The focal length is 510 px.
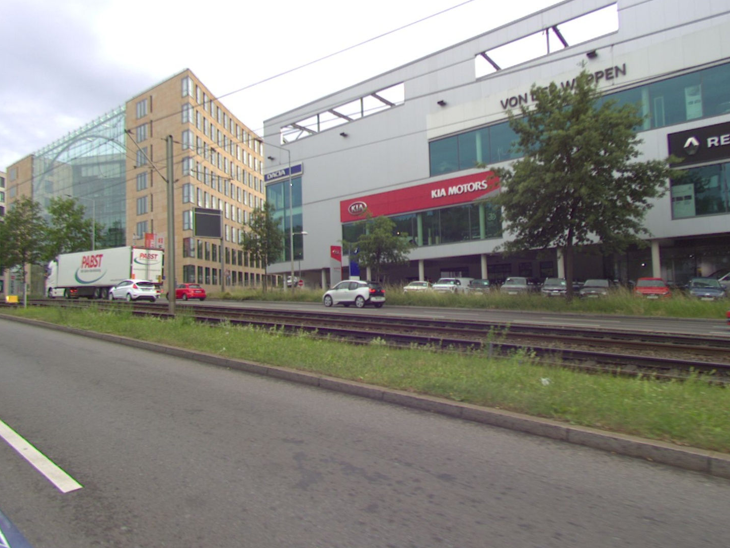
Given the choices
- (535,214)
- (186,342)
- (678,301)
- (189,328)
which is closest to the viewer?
(186,342)

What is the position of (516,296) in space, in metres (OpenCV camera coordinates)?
(7.93, 1.13, 26.06)

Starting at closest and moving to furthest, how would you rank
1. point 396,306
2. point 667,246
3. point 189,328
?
point 189,328 → point 396,306 → point 667,246

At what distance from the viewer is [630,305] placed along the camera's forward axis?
71.8ft

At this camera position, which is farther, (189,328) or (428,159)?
(428,159)

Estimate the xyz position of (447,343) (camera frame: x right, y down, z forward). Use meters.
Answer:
(1.80, 1.45, 10.90)

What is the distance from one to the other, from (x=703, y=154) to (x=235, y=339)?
29862 millimetres

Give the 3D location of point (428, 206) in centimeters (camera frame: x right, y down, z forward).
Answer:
(532, -544, 4145)

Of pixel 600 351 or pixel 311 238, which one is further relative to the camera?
pixel 311 238

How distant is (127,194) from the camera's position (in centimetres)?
7604

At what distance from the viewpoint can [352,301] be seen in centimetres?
2888

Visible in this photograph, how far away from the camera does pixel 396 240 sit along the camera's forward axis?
32.0 m

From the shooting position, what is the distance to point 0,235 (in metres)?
73.9

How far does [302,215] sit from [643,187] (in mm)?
35166

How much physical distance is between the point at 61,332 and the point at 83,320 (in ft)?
3.44

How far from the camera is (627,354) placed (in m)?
8.40

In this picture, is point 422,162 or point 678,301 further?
point 422,162

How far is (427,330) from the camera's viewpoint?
539 inches

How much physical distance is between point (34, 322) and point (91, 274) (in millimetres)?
29968

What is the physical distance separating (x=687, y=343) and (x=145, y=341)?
11.4m

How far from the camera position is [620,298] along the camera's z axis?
2293 centimetres

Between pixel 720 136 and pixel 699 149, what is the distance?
47.2 inches

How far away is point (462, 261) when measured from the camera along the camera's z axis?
4861cm
